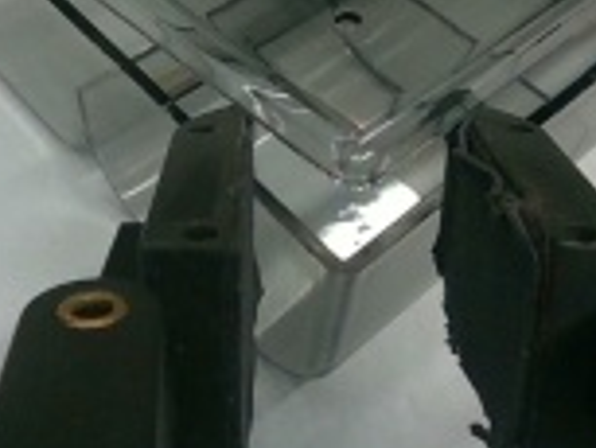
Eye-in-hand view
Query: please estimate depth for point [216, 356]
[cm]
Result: 7.5cm or so.
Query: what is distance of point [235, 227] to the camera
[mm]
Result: I'd say 76mm.
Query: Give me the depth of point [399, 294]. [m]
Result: Its depth is about 0.129m.
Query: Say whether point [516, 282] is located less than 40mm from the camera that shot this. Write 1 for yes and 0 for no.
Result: 0
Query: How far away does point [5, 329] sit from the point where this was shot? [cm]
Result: Depth: 14.3cm.
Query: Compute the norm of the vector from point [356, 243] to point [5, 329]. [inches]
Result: Looks like 3.0in.
